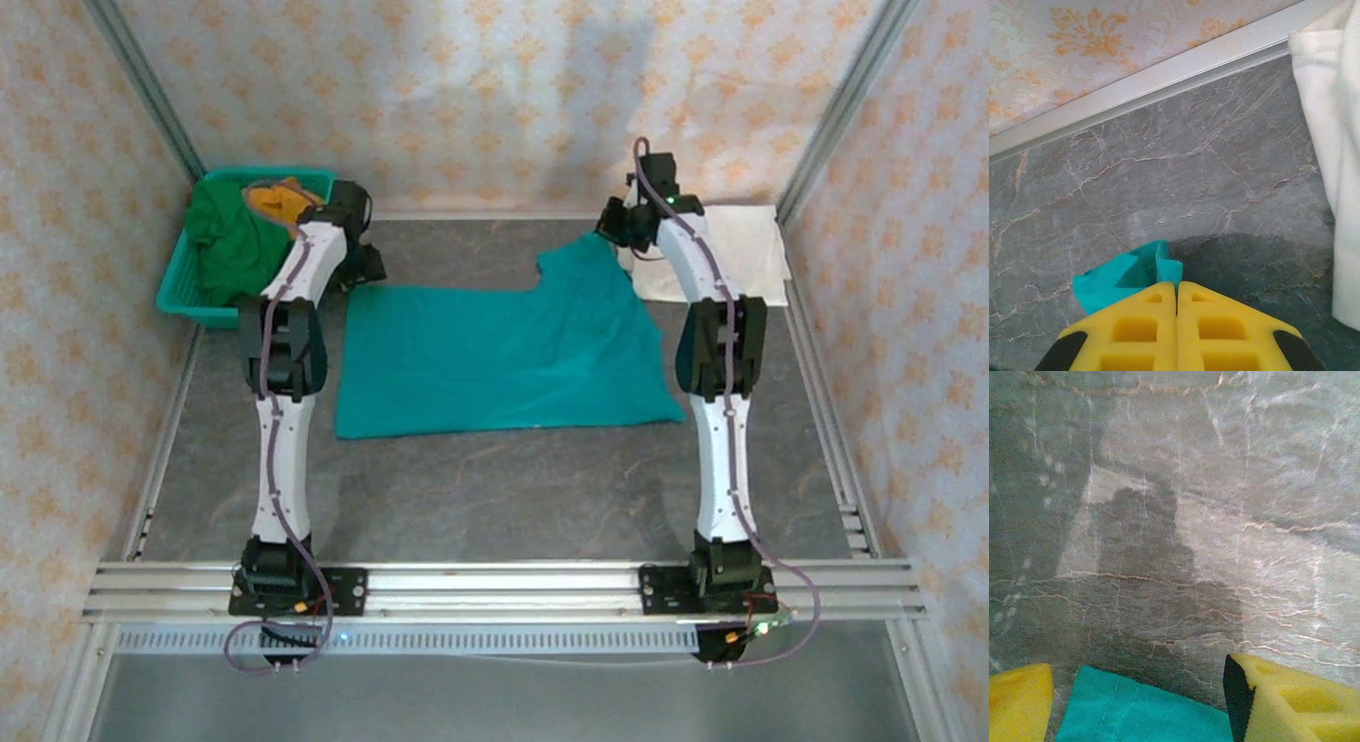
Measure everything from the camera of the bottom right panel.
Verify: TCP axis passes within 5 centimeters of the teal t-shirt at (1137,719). Yes
